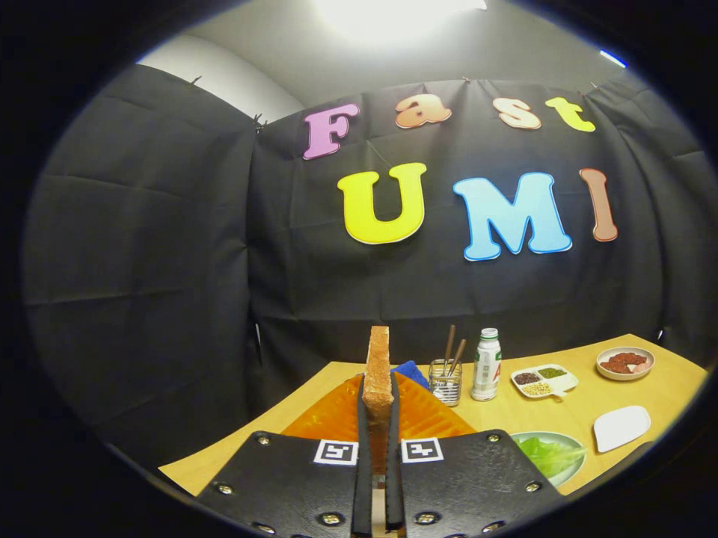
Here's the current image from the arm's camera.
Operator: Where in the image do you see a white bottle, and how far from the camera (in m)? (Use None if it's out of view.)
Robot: column 487, row 365, 0.424 m
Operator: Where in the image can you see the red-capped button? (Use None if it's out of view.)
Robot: None
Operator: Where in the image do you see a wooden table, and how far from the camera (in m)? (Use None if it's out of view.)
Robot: column 538, row 415, 0.314 m
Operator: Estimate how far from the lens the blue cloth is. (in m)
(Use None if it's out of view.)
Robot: 0.520
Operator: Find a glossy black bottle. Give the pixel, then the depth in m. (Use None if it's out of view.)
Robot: None
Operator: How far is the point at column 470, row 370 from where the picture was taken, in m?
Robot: 0.610
